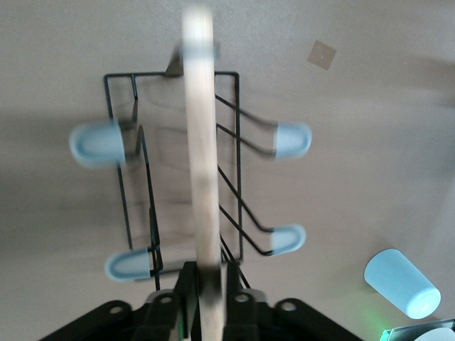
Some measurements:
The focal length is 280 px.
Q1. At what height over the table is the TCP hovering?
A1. Around 17.0 centimeters

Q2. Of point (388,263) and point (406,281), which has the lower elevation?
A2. Point (388,263)

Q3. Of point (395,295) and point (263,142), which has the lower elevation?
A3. Point (263,142)

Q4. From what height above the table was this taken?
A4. Around 29.9 centimeters

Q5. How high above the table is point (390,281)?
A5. Around 4.1 centimeters

